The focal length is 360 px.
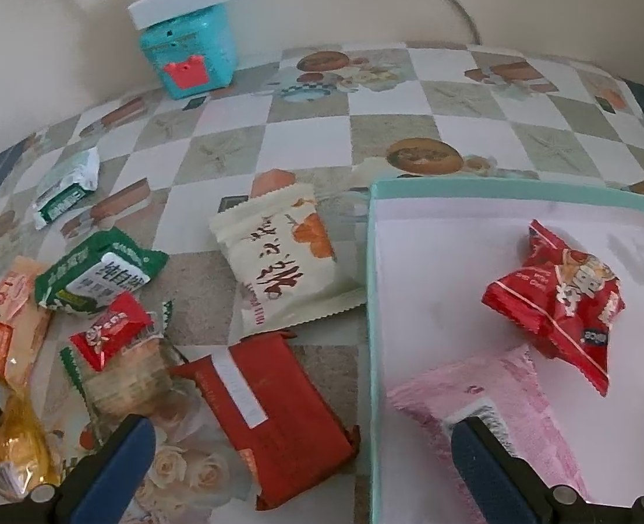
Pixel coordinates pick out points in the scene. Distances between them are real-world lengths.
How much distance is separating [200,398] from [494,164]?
0.783 ft

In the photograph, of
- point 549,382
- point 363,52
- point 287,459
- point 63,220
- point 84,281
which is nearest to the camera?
point 287,459

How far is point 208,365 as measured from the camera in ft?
0.46

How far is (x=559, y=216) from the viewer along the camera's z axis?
0.622 feet

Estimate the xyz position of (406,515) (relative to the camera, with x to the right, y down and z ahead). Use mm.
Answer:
(38, 105, 121)

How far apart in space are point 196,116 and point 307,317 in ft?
0.80

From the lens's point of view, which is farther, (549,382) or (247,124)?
(247,124)

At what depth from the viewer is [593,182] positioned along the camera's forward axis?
0.695 ft

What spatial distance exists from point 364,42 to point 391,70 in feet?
0.23

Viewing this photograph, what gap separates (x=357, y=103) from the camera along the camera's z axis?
0.917ft

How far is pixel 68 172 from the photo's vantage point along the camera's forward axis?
0.25 m

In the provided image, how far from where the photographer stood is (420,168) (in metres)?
0.23

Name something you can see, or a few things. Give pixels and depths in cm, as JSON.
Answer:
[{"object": "checkered counter", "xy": [410, 94], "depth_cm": 28.2}]

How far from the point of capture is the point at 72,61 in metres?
0.33

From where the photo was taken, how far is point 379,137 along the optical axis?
0.25m

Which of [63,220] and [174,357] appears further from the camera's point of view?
[63,220]

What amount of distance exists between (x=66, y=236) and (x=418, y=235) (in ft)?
0.90

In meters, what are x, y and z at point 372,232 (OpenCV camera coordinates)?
(0.024, -0.014, 0.167)
